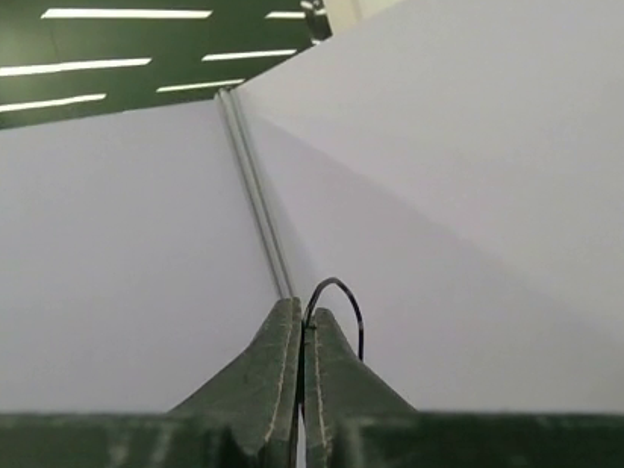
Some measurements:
is the spot at pixel (377, 394) behind the spot at pixel (85, 306) depth-wise
a: No
b: Yes

a: No

Quick one: depth of the spot at pixel (439, 34)?
a: 36 cm
b: 24 cm
c: 84 cm
d: 55 cm

c: 84 cm

camera to the spot at pixel (44, 196) distance pls
a: 197 cm
b: 44 cm
c: 93 cm

c: 93 cm

Which is further off, the spot at pixel (580, 270) or the spot at pixel (99, 24)?
a: the spot at pixel (580, 270)
b: the spot at pixel (99, 24)

b: the spot at pixel (99, 24)

Any idea how far the spot at pixel (439, 34) is from the spot at pixel (44, 196)?
a: 65 cm
b: 111 cm
c: 38 cm

a: 65 cm

Quick one: depth of the spot at pixel (374, 320)?
a: 210 cm
b: 107 cm
c: 55 cm
d: 28 cm

b: 107 cm

Estimate the real-world distance between the spot at pixel (580, 270) and the spot at pixel (377, 394).
a: 78 cm
b: 37 cm
c: 25 cm
d: 53 cm

a: 78 cm

